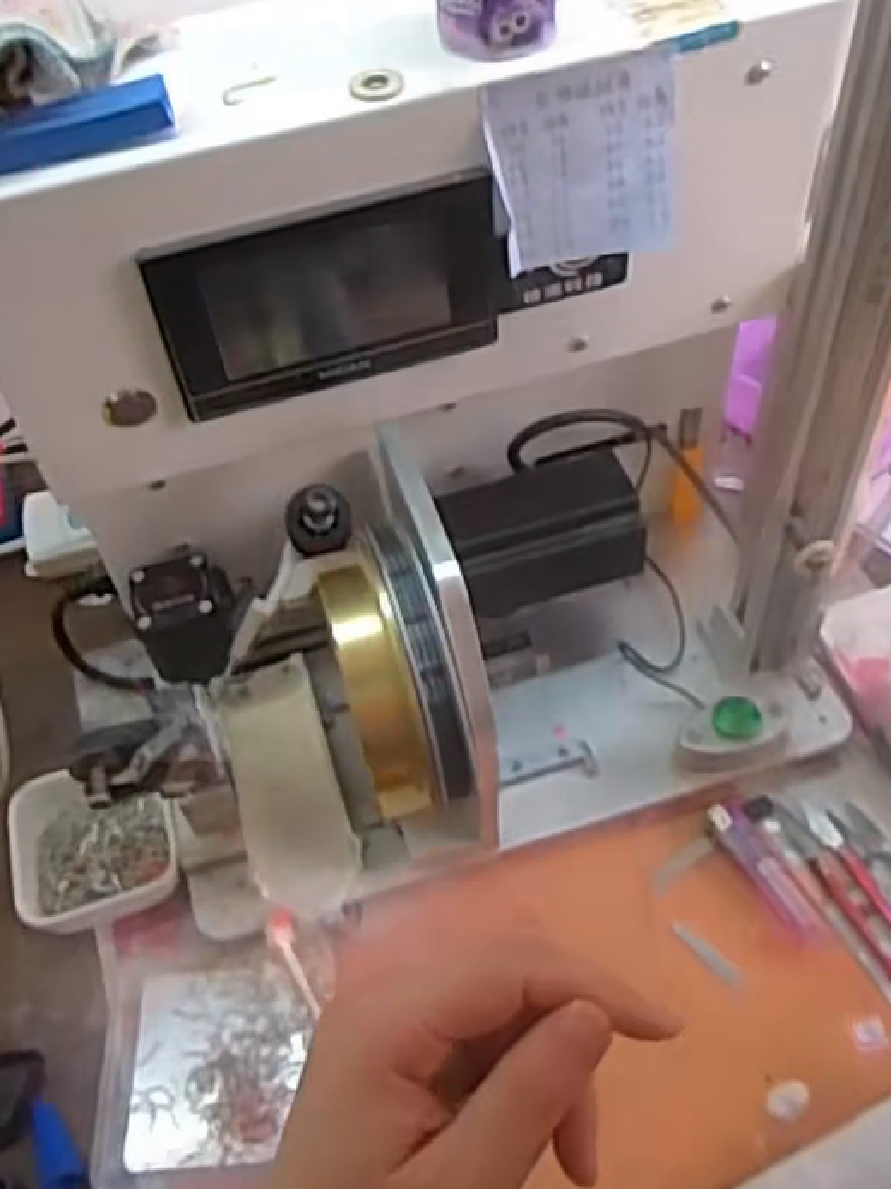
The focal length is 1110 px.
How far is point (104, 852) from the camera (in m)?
0.56
